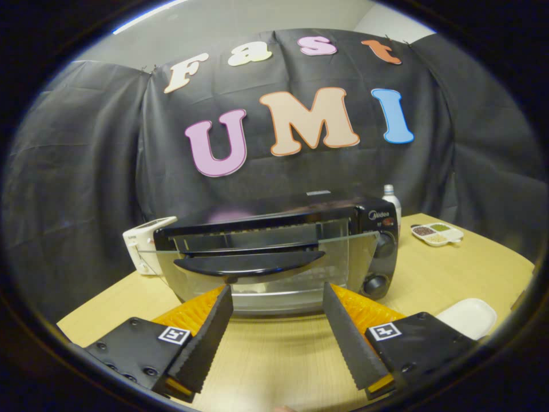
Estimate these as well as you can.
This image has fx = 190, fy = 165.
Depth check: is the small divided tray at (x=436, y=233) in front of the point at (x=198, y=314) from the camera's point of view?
no
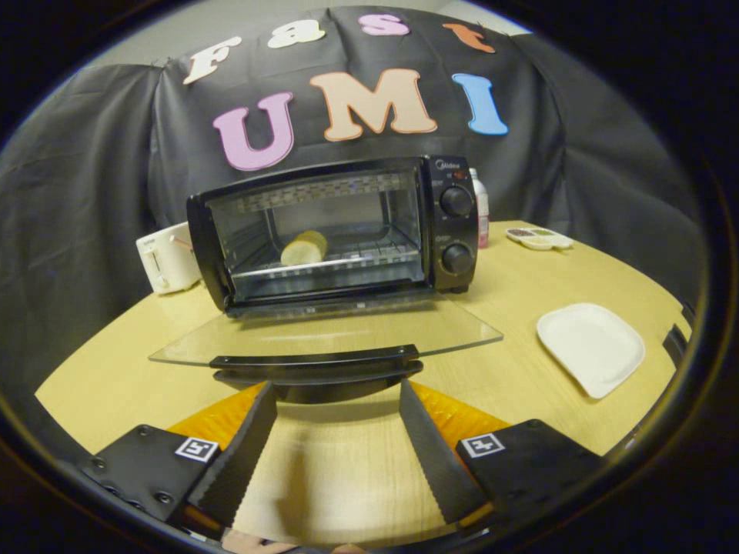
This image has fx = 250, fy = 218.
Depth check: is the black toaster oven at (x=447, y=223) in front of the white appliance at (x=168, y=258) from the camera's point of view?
yes
